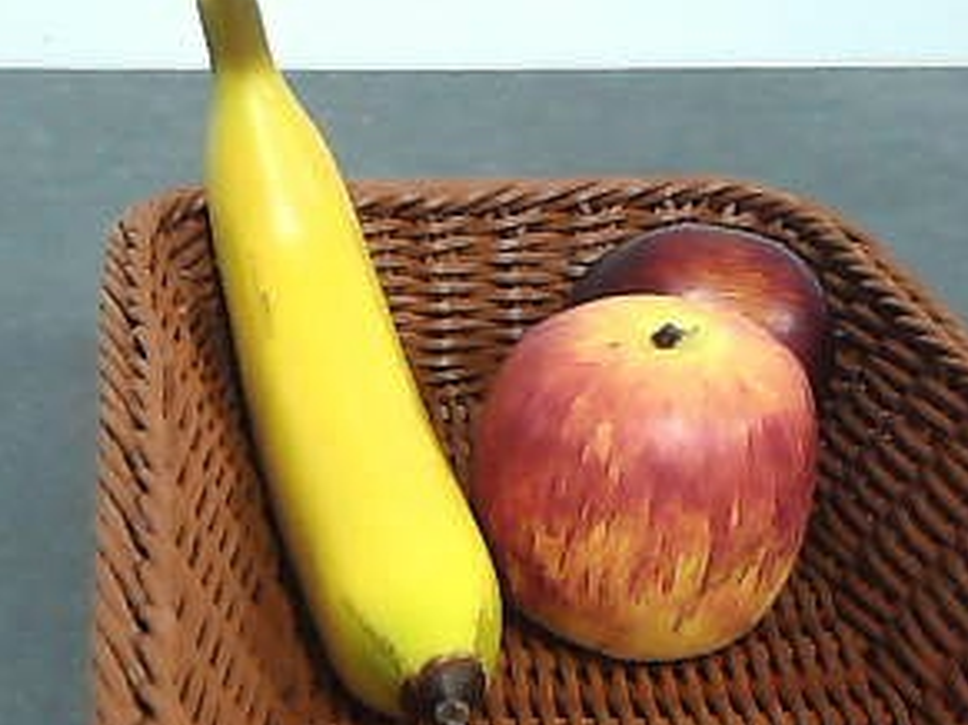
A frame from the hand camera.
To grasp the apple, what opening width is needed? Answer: 7 cm
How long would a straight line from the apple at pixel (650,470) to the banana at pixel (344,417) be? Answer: 7 cm
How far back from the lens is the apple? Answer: 29 cm
